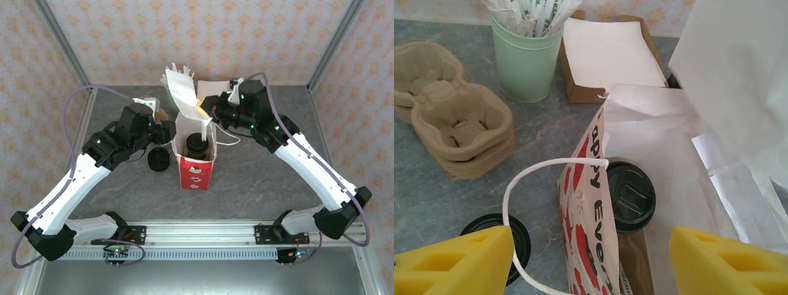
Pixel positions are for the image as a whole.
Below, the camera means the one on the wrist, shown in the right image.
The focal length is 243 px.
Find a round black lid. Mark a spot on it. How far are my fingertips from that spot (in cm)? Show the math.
Where the fingertips would meet: pixel (591, 237), depth: about 9.4 cm
Round black lid: pixel (630, 195), depth: about 29.4 cm
Ahead = object depth - fingertip depth = 29.4 - 9.4 = 20.0 cm
Right of the fingertips: about 5.1 cm
Down from the fingertips: about 2.3 cm
Total distance = sqrt(ahead^2 + right^2 + down^2) = sqrt(20.0^2 + 5.1^2 + 2.3^2) = 20.8 cm
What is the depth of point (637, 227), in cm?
28.9
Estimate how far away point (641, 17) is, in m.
0.626
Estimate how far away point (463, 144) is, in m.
0.326
